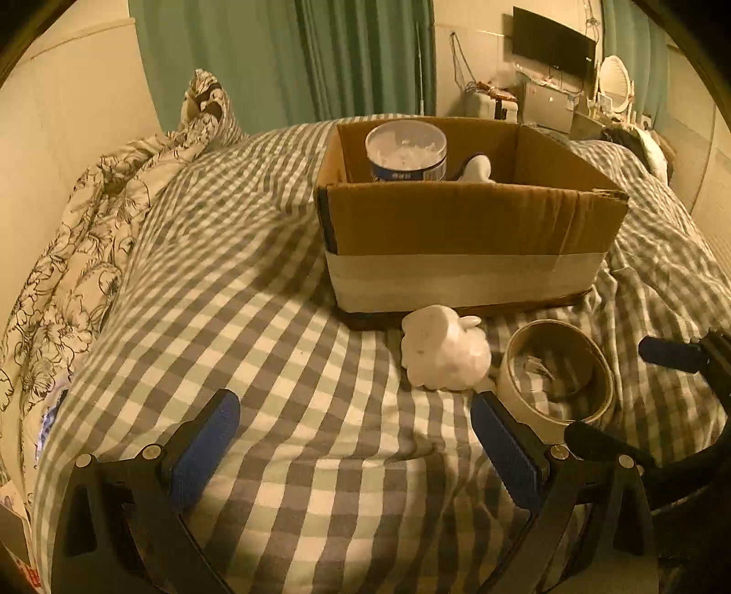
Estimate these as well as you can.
the cardboard box at 465,228 depth from viewpoint: 14 cm.
wide tape roll in view: Yes.
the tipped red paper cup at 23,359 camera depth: Not in view.
